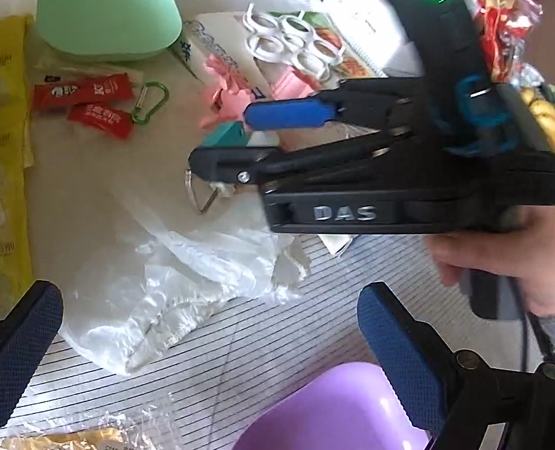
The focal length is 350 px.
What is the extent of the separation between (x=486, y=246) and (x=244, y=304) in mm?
140

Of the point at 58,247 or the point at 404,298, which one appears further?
the point at 404,298

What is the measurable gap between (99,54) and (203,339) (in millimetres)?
218

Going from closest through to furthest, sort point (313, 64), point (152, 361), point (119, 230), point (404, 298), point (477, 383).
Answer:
point (477, 383)
point (152, 361)
point (119, 230)
point (404, 298)
point (313, 64)

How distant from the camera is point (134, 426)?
0.153 m

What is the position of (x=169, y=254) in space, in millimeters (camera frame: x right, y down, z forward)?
(-55, 16, 175)

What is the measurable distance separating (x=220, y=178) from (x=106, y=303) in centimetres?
8.6

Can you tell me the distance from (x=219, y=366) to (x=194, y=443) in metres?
0.048

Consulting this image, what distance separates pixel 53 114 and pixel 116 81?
56 millimetres

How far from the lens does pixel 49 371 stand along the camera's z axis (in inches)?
5.69

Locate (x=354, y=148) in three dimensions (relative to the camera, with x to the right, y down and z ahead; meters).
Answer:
(0.031, -0.029, 0.137)

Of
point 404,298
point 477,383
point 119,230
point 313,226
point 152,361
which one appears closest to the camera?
point 477,383

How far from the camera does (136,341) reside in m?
0.152

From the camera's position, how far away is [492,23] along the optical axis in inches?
13.77

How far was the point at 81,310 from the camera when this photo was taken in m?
0.155

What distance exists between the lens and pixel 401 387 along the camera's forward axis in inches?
3.35

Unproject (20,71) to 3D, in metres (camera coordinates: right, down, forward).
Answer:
(-0.184, -0.110, 0.190)

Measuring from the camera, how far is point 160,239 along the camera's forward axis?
175mm

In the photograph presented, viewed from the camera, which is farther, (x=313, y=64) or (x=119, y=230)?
(x=313, y=64)

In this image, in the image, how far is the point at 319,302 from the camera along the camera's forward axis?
0.774 feet

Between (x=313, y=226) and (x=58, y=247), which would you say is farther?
(x=58, y=247)

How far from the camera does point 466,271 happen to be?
0.172 metres

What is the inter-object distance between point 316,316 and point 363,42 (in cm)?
37.5
